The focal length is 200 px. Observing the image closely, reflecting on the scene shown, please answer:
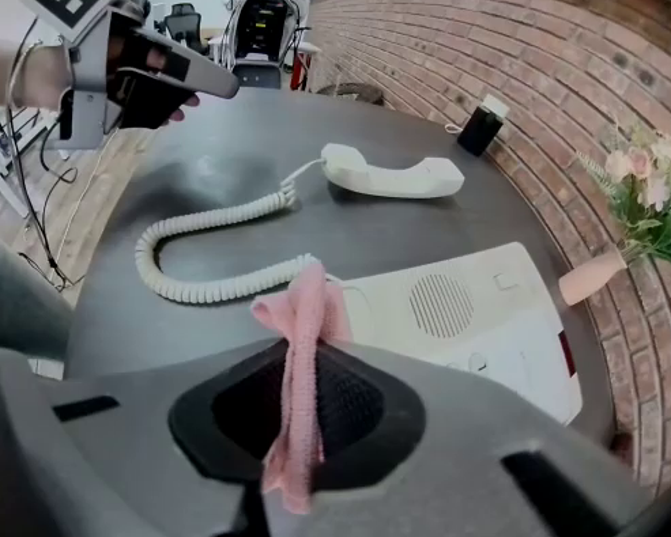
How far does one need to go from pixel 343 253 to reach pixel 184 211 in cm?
15.7

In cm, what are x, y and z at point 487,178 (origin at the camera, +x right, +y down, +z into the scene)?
(36.7, -19.4, 40.9)

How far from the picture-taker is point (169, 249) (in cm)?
13.5

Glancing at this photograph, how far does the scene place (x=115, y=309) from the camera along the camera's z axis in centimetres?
10.0

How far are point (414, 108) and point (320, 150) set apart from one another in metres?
0.800

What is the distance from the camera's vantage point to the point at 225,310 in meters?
0.132

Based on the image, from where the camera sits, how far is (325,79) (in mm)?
1564

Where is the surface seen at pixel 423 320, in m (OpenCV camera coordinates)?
(0.057, 0.034, 0.130)

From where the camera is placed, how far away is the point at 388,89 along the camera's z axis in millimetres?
840

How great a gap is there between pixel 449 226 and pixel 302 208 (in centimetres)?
19.7

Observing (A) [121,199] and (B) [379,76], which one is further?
(B) [379,76]

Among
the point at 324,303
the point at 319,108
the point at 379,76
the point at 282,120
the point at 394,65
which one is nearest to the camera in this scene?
the point at 324,303

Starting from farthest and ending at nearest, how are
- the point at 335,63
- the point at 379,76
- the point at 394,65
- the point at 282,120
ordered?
the point at 335,63 > the point at 379,76 > the point at 394,65 > the point at 282,120

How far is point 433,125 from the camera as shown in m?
0.492

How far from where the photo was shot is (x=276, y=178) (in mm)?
210

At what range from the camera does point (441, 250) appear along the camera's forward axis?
231 millimetres

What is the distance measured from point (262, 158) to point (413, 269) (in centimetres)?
21.4

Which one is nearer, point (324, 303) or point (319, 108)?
point (324, 303)

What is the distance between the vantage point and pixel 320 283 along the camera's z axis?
11.9 cm

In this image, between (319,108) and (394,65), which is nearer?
(319,108)

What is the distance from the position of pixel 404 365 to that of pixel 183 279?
15.3cm

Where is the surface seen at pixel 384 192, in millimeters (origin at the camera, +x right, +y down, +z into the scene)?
(60, -88, 232)

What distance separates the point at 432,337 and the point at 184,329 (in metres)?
0.161
